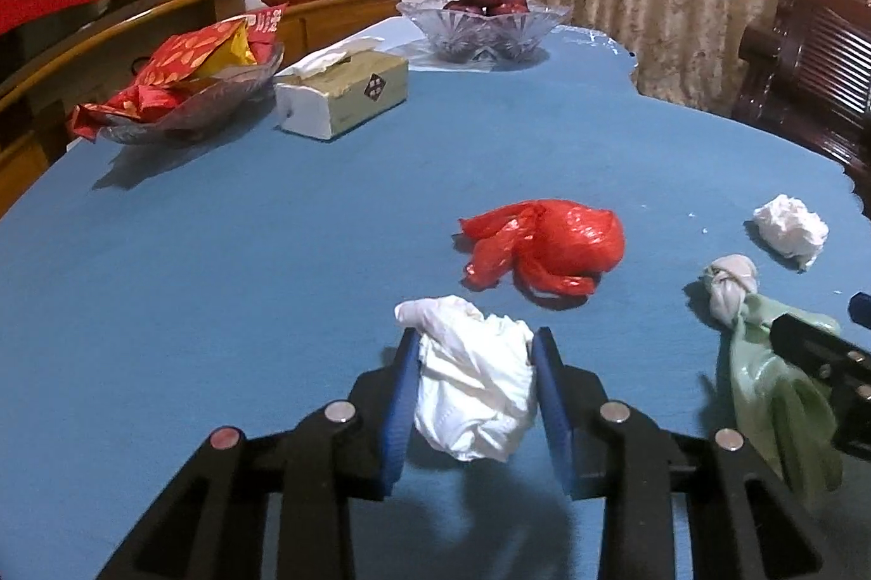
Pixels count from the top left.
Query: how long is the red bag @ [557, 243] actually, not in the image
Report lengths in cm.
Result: about 7.9 cm
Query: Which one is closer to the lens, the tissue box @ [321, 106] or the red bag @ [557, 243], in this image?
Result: the red bag
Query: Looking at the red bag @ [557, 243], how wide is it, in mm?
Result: about 48 mm
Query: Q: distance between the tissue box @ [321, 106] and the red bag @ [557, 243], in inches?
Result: about 9.9 in
